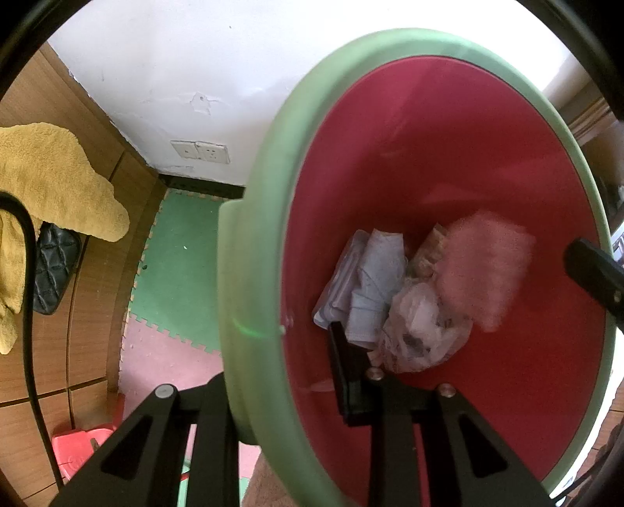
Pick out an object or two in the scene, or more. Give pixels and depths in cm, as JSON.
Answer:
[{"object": "bin", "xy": [254, 249], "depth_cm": 5.7}]

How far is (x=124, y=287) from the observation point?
27.46 inches

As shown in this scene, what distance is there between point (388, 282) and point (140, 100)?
1.953 feet

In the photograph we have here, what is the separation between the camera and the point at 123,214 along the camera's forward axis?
398 millimetres

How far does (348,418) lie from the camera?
7.1 centimetres

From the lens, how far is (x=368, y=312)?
0.768ft

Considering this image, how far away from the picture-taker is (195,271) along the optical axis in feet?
2.61

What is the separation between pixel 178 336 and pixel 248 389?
875 mm

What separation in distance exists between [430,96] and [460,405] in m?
0.15

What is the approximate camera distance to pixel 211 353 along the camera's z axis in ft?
2.51

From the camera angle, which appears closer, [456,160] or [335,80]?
[335,80]

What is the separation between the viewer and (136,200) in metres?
0.65

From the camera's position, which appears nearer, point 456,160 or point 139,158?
point 456,160

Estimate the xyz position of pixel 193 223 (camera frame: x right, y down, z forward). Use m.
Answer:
(-0.419, -0.148, 0.821)

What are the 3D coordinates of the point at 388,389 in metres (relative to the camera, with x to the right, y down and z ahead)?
(0.029, 0.045, 0.074)

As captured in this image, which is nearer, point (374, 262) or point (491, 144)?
point (491, 144)

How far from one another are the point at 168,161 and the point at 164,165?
0.04m

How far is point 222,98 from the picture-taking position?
35.4 centimetres
